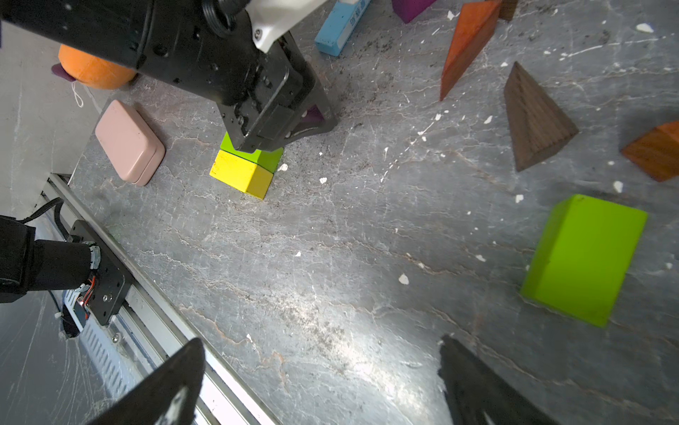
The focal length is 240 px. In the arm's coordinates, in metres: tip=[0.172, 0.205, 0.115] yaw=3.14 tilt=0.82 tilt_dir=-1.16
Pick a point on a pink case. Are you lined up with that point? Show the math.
Pink case: pixel (133, 146)
Where the gripper would land, going straight down: (381, 316)
Offset right in the picture ≈ -0.334 m
Offset up in the picture ≈ 0.197 m
Picture right, in the arm's axes = (cos(yaw), sin(yaw)) = (cos(3.14), sin(3.14)) = (-1.000, 0.002)
Picture up, in the arm's axes = (-sin(yaw), cos(yaw)) = (-0.002, -1.000)
Move = offset right × picture right + offset up × picture up = -0.334 × (-1.000, 0.002) + 0.197 × (-0.002, -1.000) = (0.334, -0.198) m
New position = tip + move = (0.172, 0.205) + (0.334, -0.198) = (0.506, 0.007) m
Length of the move = √(0.334² + (-0.198)²) = 0.388 m
Lined up (within 0.02 m)? 0.388 ≥ 0.02, so no
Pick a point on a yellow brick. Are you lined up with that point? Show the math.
Yellow brick: pixel (234, 170)
Where the gripper would land, going straight down: (381, 316)
Offset right in the picture ≈ -0.138 m
Offset up in the picture ≈ 0.128 m
Picture right, in the arm's axes = (cos(yaw), sin(yaw)) = (cos(3.14), sin(3.14)) = (-1.000, 0.002)
Picture up, in the arm's axes = (-sin(yaw), cos(yaw)) = (-0.002, -1.000)
Move = offset right × picture right + offset up × picture up = -0.138 × (-1.000, 0.002) + 0.128 × (-0.002, -1.000) = (0.138, -0.128) m
New position = tip + move = (0.172, 0.205) + (0.138, -0.128) = (0.310, 0.077) m
Length of the move = √(0.138² + (-0.128)²) = 0.188 m
Lined up (within 0.02 m)? 0.188 ≥ 0.02, so no
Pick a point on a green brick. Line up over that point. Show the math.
Green brick: pixel (592, 229)
Where the gripper would land, going straight down: (381, 316)
Offset right in the picture ≈ 0.123 m
Offset up in the picture ≈ 0.050 m
Picture right, in the arm's axes = (cos(yaw), sin(yaw)) = (cos(3.14), sin(3.14)) = (-1.000, 0.002)
Picture up, in the arm's axes = (-sin(yaw), cos(yaw)) = (-0.002, -1.000)
Move = offset right × picture right + offset up × picture up = 0.123 × (-1.000, 0.002) + 0.050 × (-0.002, -1.000) = (-0.123, -0.050) m
New position = tip + move = (0.172, 0.205) + (-0.123, -0.050) = (0.049, 0.155) m
Length of the move = √((-0.123)² + (-0.050)²) = 0.133 m
Lined up to begin with (within 0.02 m)? 0.133 ≥ 0.02, so no
